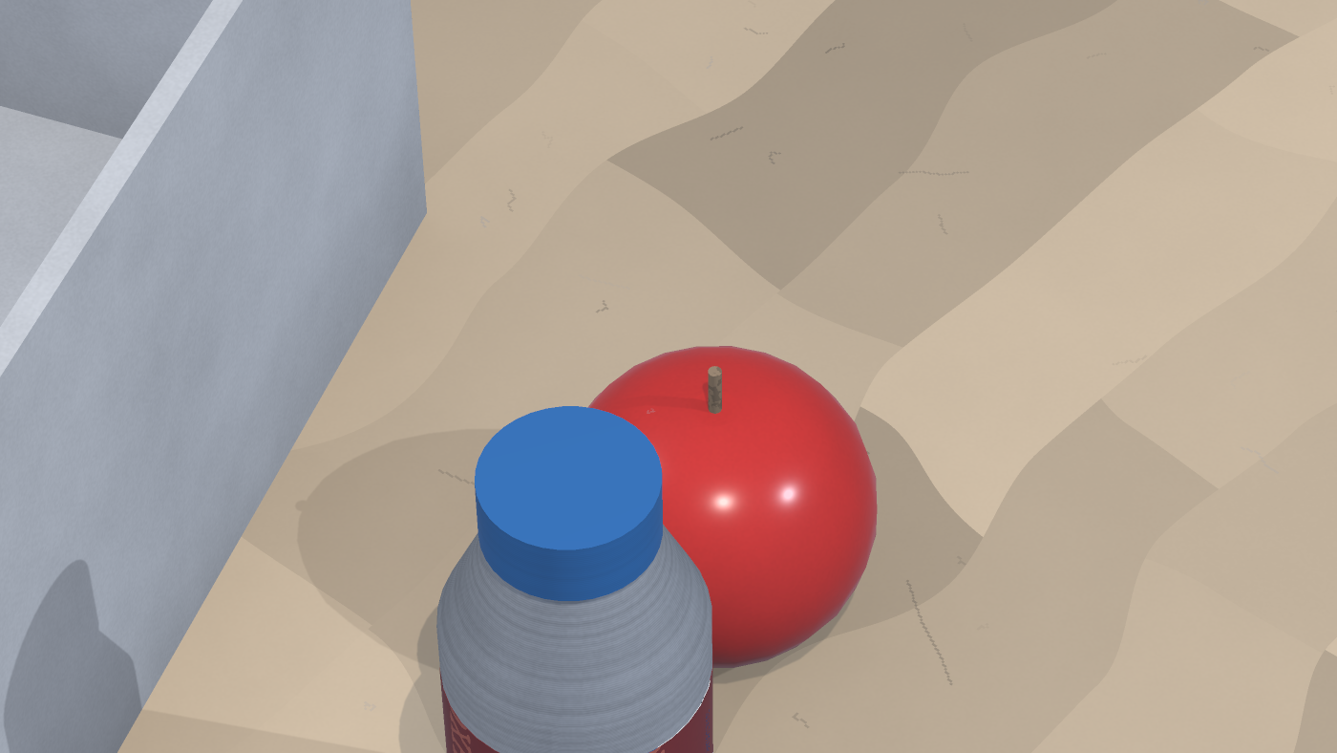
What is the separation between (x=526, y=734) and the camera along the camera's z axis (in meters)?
0.676

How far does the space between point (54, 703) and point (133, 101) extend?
6.80 inches

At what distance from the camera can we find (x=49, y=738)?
736mm

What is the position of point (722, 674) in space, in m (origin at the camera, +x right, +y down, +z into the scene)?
(0.010, 0.056, 0.782)

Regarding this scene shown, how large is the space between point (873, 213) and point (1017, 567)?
0.320 ft

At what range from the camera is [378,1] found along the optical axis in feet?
2.623

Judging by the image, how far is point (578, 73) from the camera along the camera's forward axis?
890 mm

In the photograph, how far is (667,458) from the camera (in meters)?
0.747

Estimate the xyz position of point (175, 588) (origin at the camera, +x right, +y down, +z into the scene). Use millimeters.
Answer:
(-93, 40, 778)

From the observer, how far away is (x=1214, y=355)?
0.834 metres

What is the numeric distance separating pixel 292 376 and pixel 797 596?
120 mm

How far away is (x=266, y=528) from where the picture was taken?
0.807 m

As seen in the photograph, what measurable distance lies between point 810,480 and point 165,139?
0.433 ft

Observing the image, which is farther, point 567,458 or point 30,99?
point 30,99

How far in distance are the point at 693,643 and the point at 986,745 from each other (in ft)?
0.358

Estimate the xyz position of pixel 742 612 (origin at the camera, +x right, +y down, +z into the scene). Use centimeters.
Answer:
(1.3, 4.3, 75.0)

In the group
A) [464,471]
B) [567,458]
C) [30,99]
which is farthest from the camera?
[30,99]

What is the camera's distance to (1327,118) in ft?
2.881

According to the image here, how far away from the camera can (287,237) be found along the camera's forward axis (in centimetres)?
78.6

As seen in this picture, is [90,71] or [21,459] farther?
[90,71]

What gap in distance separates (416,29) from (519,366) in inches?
3.98

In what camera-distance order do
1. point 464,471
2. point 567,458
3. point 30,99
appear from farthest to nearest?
1. point 30,99
2. point 464,471
3. point 567,458
